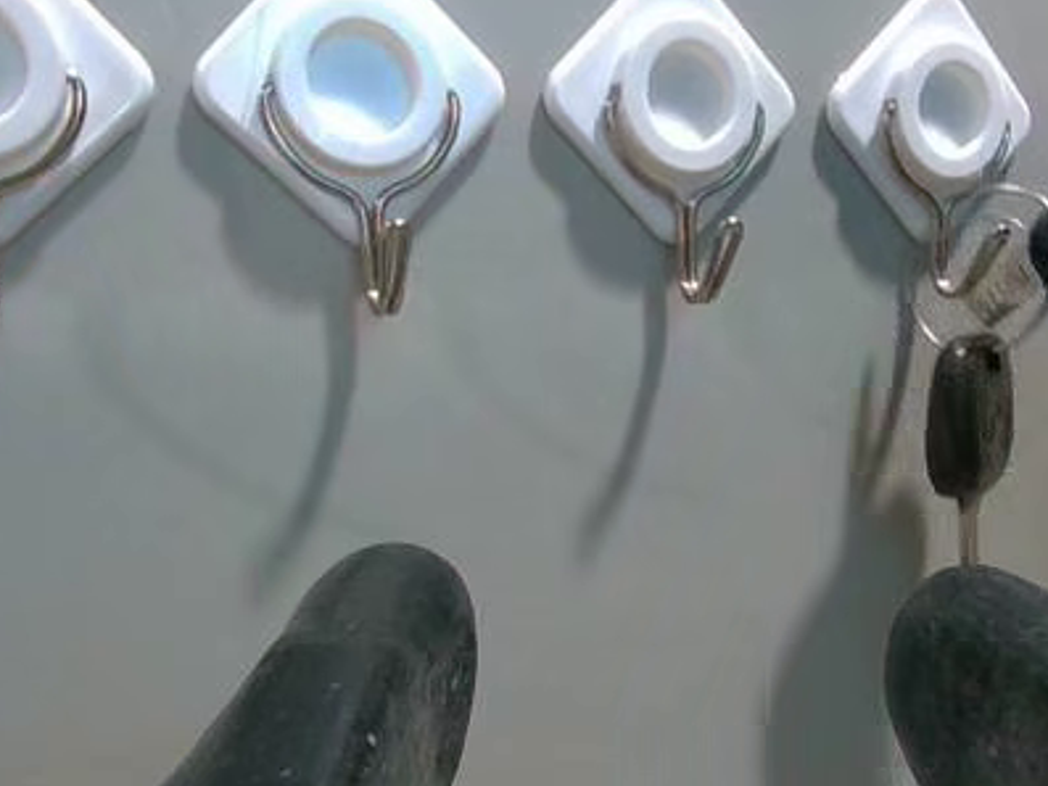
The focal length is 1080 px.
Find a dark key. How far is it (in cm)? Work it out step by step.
Pixel: (967, 407)
Edges: (925, 444), (1012, 444)
Apparent size = 1012 − 925 = 87 px
True size ≈ 2.0 cm
Depth = focal length × true size / apparent size = 1080 × 2.0 / 87 = 24.8 cm
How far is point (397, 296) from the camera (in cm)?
18.9
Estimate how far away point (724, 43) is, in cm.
20.0
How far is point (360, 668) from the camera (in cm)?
7.4
